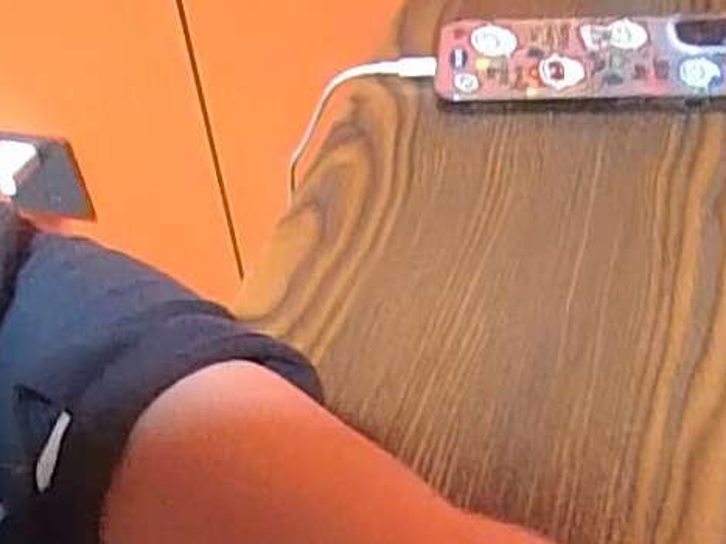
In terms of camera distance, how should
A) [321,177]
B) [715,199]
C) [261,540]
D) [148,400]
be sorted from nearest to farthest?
[261,540], [148,400], [715,199], [321,177]

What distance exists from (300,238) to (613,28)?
18.5 cm

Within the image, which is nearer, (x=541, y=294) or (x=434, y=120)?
(x=541, y=294)

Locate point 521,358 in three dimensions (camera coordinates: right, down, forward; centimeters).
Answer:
(5.4, 2.9, 31.4)

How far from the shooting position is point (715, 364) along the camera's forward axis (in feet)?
0.980

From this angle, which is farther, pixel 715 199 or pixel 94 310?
pixel 715 199

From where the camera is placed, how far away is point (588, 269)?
33.7 centimetres

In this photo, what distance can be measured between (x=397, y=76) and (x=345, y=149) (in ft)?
0.201

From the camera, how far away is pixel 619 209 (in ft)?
1.180

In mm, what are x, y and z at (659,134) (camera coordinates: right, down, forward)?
(124, -57, 389)

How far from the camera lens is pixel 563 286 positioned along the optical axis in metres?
0.331

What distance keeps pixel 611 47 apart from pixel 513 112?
0.059 m

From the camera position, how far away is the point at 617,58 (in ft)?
1.371

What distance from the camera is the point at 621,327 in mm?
317

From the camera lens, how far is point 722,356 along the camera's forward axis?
0.300m

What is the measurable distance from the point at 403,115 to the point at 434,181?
0.048 m

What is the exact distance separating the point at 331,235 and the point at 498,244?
6.4 cm

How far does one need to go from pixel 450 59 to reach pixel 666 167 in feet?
0.374

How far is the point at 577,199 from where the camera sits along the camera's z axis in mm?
366

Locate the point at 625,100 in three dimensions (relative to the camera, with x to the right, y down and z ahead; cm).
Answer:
(11.3, -7.4, 40.2)

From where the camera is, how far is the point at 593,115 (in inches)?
15.90

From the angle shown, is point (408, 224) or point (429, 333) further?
point (408, 224)

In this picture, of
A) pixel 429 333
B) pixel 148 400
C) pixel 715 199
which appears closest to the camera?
pixel 148 400
